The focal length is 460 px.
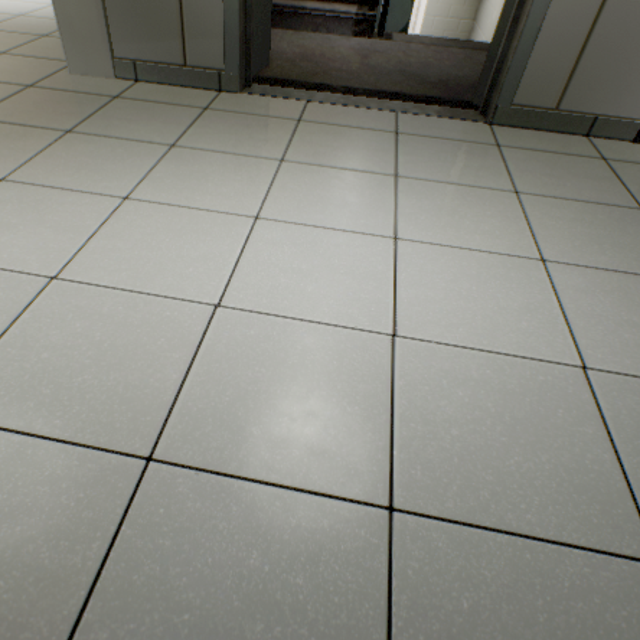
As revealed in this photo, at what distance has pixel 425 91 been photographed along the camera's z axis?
9.69ft

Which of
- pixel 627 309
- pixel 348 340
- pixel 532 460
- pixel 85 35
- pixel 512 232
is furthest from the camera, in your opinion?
pixel 85 35

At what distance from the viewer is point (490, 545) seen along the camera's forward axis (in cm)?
90

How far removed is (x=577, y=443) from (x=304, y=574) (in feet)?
2.28

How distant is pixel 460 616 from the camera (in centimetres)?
80

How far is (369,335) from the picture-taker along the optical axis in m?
1.28

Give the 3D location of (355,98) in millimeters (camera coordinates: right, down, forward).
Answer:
(190, -1287, 2739)

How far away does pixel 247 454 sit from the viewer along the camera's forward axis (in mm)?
966

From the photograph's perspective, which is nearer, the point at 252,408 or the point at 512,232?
the point at 252,408

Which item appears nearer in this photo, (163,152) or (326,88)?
(163,152)

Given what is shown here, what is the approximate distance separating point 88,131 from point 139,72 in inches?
30.0

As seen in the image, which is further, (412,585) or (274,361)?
(274,361)

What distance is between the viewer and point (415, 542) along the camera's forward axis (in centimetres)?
88

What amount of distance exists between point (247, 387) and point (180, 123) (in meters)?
1.69

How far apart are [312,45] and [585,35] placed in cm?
196

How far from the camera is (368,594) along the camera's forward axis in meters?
0.80

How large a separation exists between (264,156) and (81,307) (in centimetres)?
115

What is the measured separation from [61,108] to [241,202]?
1.28 meters

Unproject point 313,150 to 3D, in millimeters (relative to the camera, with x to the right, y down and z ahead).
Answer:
(-42, -780, 2146)

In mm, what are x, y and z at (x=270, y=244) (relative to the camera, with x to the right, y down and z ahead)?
(-175, -255, 1551)

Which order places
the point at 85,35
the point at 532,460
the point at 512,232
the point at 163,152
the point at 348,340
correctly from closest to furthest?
1. the point at 532,460
2. the point at 348,340
3. the point at 512,232
4. the point at 163,152
5. the point at 85,35

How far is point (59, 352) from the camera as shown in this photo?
1100 millimetres

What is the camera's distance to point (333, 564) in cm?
83
